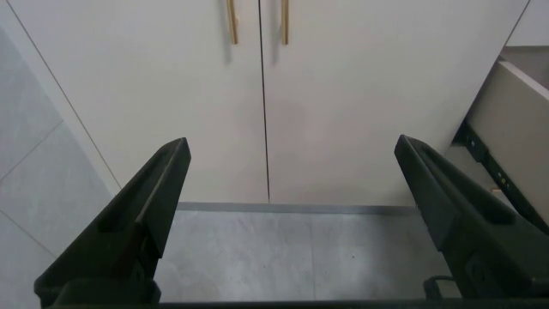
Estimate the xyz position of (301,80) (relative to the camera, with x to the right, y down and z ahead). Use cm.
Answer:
(5.3, -14.4, 53.2)

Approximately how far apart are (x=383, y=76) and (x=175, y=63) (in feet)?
1.26

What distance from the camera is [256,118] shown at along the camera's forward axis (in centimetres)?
59.9

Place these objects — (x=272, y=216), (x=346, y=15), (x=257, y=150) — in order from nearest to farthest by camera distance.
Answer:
1. (x=346, y=15)
2. (x=257, y=150)
3. (x=272, y=216)

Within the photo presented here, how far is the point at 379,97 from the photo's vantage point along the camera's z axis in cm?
55.5

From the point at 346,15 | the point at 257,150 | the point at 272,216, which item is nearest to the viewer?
the point at 346,15

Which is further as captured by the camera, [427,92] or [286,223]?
[286,223]

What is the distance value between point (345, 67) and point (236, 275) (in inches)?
24.12

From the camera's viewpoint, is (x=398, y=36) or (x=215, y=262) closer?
(x=398, y=36)

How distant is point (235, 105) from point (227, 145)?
115 millimetres

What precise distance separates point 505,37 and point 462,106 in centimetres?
13.9

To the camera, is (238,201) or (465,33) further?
(238,201)

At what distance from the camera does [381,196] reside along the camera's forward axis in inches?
30.96

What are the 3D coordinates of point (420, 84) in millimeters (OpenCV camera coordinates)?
(282, -137, 533)

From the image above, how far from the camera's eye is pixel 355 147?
650mm

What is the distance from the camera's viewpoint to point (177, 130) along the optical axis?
622mm

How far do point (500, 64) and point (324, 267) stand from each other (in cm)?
62.3

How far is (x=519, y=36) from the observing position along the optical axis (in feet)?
1.53

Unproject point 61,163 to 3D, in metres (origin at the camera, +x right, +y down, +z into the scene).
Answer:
(-0.463, 0.016, 0.607)

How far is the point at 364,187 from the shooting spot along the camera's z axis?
757 millimetres

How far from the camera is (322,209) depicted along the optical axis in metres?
0.92

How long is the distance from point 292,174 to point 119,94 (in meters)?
0.43

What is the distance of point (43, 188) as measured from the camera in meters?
0.56
